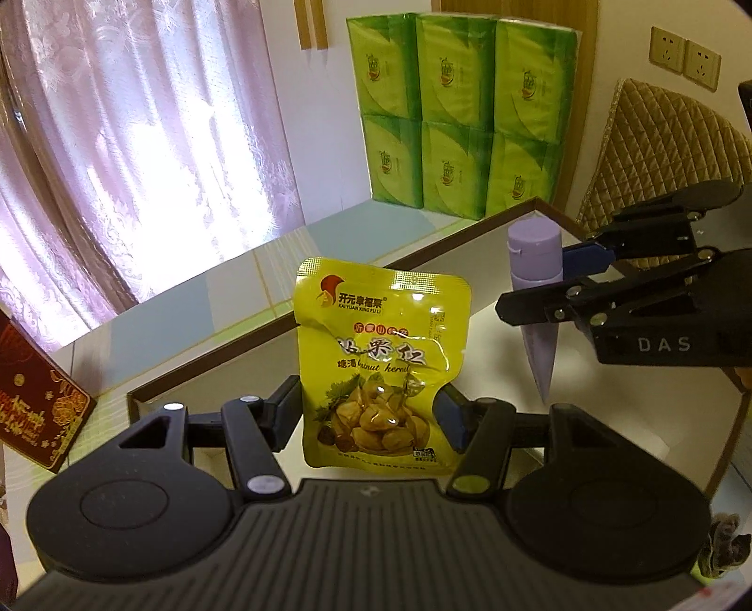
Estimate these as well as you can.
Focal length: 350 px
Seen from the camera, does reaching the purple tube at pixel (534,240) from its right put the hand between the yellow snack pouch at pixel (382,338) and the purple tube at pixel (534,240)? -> No
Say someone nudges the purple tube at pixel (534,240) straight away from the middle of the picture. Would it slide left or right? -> Right
